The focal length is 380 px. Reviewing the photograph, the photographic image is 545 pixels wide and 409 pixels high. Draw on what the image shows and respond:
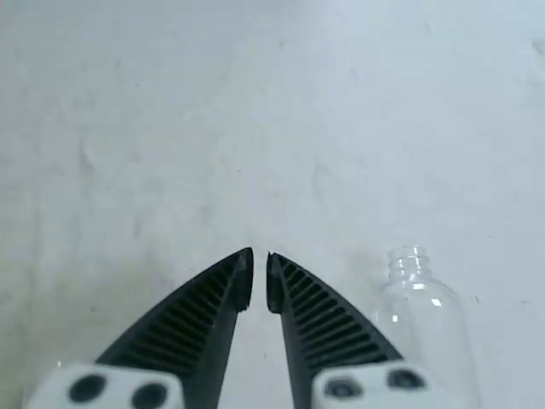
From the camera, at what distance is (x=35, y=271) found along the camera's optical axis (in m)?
0.169

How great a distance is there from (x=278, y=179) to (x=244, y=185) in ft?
0.065

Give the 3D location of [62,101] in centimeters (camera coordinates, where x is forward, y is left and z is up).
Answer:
(21.4, 12.1, 5.7)

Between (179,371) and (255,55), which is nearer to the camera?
(179,371)

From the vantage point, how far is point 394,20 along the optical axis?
12.83 inches

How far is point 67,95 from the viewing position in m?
0.216

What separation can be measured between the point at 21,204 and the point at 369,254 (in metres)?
0.177

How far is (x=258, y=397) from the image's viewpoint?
0.168 meters

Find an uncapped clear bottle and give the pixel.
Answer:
(421, 311)

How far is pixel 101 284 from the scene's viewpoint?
17.3 cm

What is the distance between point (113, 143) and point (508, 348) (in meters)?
0.240

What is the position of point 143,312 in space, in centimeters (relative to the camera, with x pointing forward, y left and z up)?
(17.2, 6.1, -4.8)

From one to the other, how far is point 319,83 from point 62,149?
0.163 m

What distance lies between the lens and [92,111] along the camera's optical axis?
0.704ft

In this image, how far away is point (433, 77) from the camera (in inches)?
11.90

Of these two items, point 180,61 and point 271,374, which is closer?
point 271,374

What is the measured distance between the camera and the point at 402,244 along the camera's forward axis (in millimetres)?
223

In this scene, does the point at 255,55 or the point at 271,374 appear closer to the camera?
the point at 271,374
